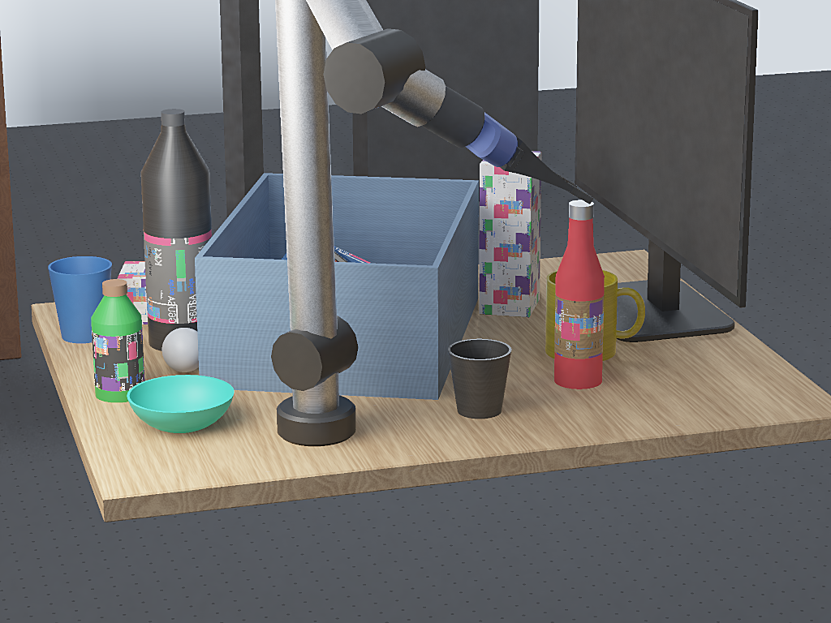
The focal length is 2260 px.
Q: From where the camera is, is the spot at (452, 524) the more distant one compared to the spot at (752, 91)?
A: Yes.
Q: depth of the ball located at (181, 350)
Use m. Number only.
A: 2.84
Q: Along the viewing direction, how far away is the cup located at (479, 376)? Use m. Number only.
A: 2.69
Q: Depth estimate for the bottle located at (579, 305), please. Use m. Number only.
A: 2.77
